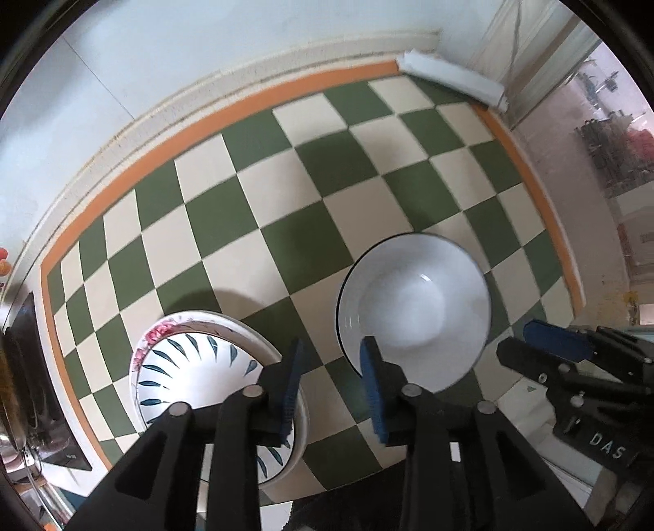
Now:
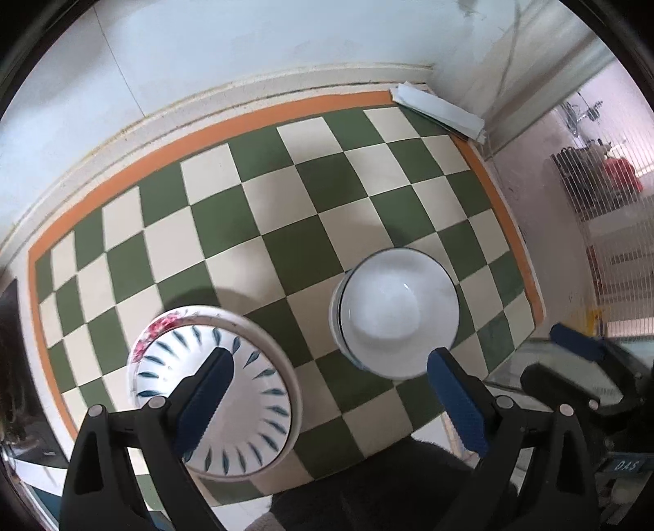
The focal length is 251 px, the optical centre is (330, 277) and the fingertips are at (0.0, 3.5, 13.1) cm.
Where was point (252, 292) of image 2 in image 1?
[252, 292]
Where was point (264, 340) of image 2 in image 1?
[261, 347]
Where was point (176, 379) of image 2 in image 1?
[178, 388]
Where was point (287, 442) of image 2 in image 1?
[293, 453]
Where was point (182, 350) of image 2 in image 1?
[181, 358]
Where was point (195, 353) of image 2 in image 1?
[195, 362]
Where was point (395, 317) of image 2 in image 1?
[414, 315]
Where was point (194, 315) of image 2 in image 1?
[190, 321]
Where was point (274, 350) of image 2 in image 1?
[272, 358]
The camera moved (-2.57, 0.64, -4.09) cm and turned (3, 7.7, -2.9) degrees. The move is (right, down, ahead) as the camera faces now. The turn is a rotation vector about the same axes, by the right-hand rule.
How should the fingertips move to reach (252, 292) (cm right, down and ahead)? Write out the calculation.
In image 1: (252, 292)
Lens distortion: small
Without the rotation = (252, 292) rotated by (-3, -7.7, 2.9) degrees = (212, 301)
Shift in x = 212 - 252 = -40 px
Pixels from centre = 212 - 330 = -118 px
Depth = (focal length × move right - pixels from centre × move ahead) / shift = (251 × (-2.57) - (-118) × (-4.09)) / (-40) = (-645.07 - 482.62) / (-40) = -1127.69 / (-40) = 28.2 cm
Right of the camera ≈ -9.1 cm
Down from the camera ≈ 1.8 cm
Offset = (right, down, depth) - fingertips = (-9.1, 1.8, 28.2) - (0.0, 3.5, 13.1) = (-9.1, -1.7, 15.1) cm
Between the fingers? no
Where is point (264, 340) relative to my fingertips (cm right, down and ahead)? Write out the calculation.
In image 1: (261, 347)
Lens distortion: small
Without the rotation = (261, 347) rotated by (-3, -7.7, 2.9) degrees = (217, 361)
Shift in x = 217 - 264 = -47 px
Pixels from centre = 217 - 330 = -113 px
Depth = (focal length × move right - pixels from centre × move ahead) / shift = (251 × (-2.57) - (-113) × (-4.09)) / (-47) = (-645.07 - 462.17) / (-47) = -1107.24 / (-47) = 23.6 cm
Right of the camera ≈ -6.5 cm
Down from the camera ≈ 6.2 cm
Offset = (right, down, depth) - fingertips = (-6.5, 6.2, 23.6) - (0.0, 3.5, 13.1) = (-6.5, 2.7, 10.5) cm
Between the fingers? no
